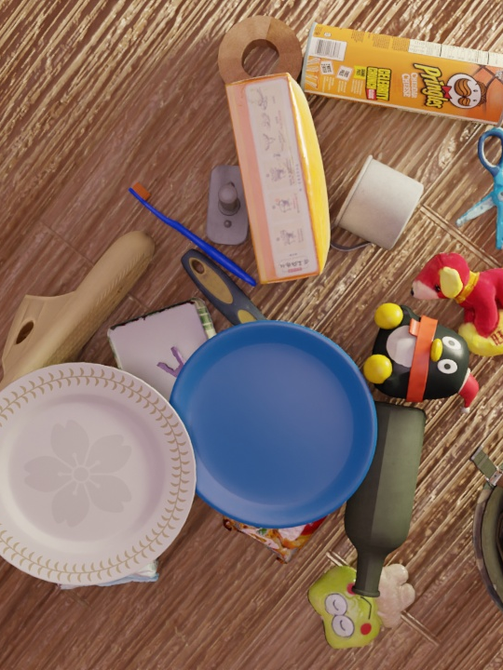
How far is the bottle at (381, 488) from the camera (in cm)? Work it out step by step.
Edge pixels: (396, 404), (364, 595)
True size ≈ 21.0 cm
Size in pixels = √((396 − 364)² + (595 − 404)²) = 194 px
Focal length ≈ 850 px
Distance = focal length × true size ÷ size in pixels = 850 × 21.0 ÷ 194 = 92.0 cm
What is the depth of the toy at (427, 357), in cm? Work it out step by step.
Edge pixels: (364, 361), (479, 389)
True size ≈ 12.6 cm
Size in pixels = √((479 − 364)² + (389 − 361)²) = 118 px
Distance = focal length × true size ÷ size in pixels = 850 × 12.6 ÷ 118 = 90.8 cm
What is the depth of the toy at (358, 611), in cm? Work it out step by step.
Edge pixels: (307, 596), (415, 596)
True size ≈ 12.0 cm
Size in pixels = 415 − 307 = 108 px
Distance = focal length × true size ÷ size in pixels = 850 × 12.0 ÷ 108 = 94.4 cm
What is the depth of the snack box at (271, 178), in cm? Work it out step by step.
Edge pixels: (265, 76), (300, 279)
True size ≈ 21.3 cm
Size in pixels = √((300 − 265)² + (279 − 76)²) = 206 px
Distance = focal length × true size ÷ size in pixels = 850 × 21.3 ÷ 206 = 87.9 cm
